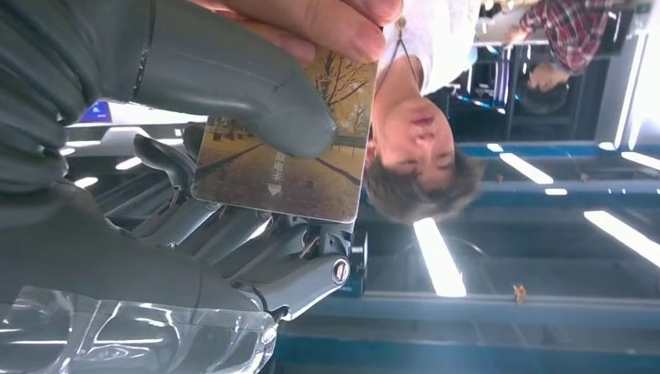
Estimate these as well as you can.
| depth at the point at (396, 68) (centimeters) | 68.0 |
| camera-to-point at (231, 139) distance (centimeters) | 12.3 |
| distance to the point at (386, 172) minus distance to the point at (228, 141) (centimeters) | 53.7 |
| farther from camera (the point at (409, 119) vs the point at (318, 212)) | point at (409, 119) |
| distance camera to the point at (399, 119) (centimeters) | 63.3 |
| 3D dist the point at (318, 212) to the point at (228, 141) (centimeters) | 3.9 |
